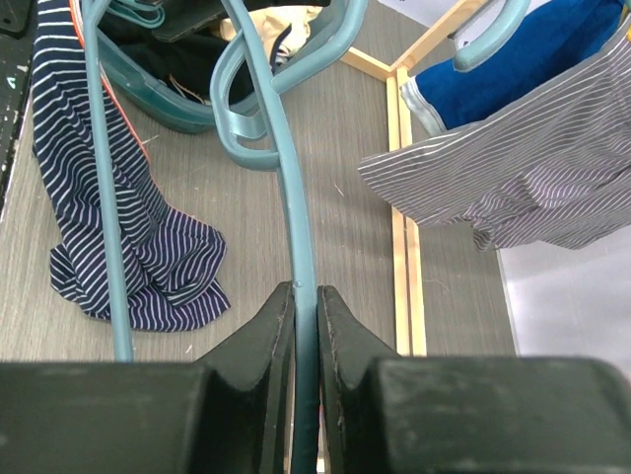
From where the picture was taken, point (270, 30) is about 52cm away.
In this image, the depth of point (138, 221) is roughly 37cm.
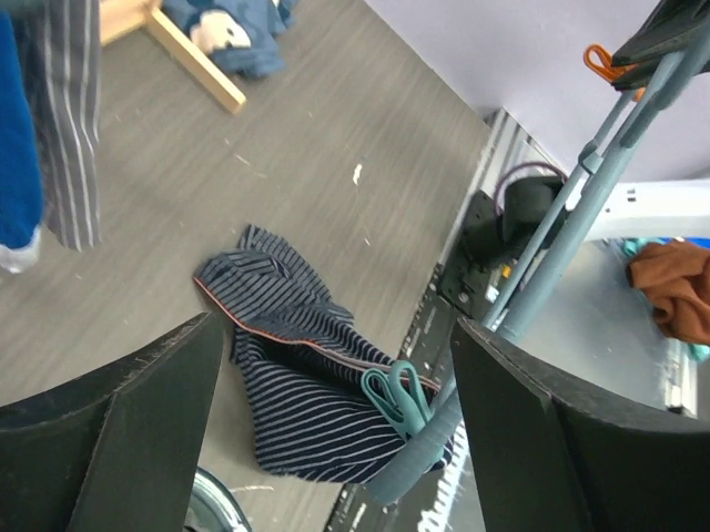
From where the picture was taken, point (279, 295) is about 46cm away.
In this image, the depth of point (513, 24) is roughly 72cm.
